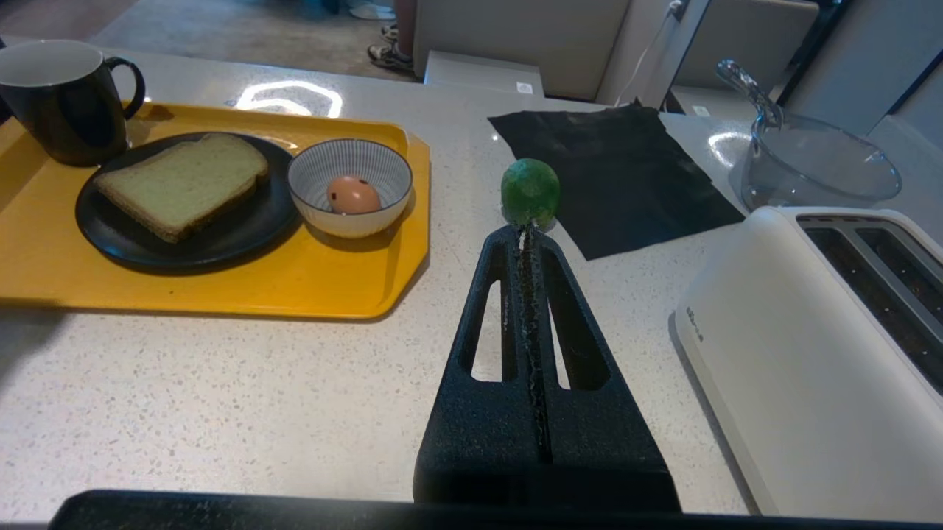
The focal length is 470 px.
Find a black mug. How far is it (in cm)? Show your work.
Pixel: (62, 99)
Edges: (72, 40), (72, 165)
Apparent size = 165 − 40 = 125 px
Physical size ≈ 12.2 cm
Depth = focal length × physical size ÷ apparent size = 470 × 12.2 ÷ 125 = 45.9 cm
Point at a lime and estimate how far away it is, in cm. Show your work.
Pixel: (530, 192)
Edges: (500, 188), (559, 198)
Apparent size = √((559 − 500)² + (198 − 188)²) = 60 px
Physical size ≈ 6.3 cm
Depth = focal length × physical size ÷ apparent size = 470 × 6.3 ÷ 60 = 49.4 cm
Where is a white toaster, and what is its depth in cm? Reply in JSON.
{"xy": [818, 346], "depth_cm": 28.6}
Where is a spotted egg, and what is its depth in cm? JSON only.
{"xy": [353, 194], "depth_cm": 44.9}
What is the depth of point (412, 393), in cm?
36.9
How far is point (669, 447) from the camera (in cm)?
36.8
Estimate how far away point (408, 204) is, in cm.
46.8
